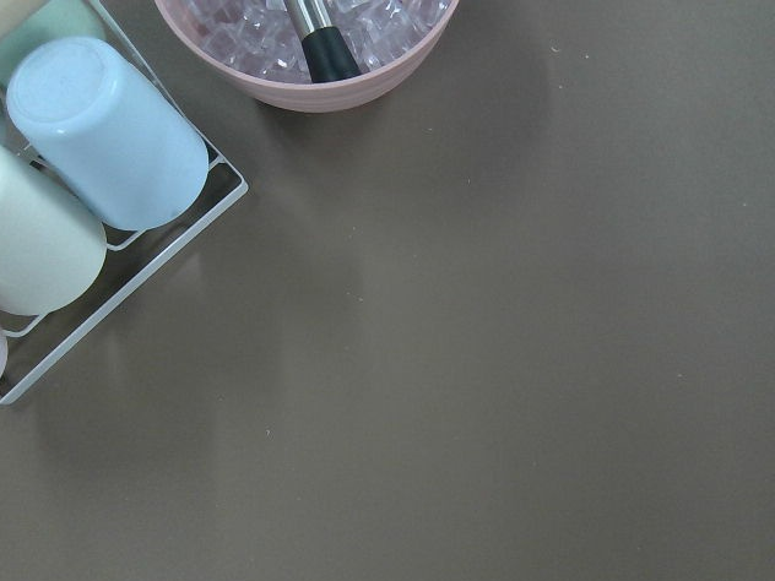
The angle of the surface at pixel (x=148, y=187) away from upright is 21 deg.
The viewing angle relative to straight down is 10 deg.
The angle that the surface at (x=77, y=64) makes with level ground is 3 deg.
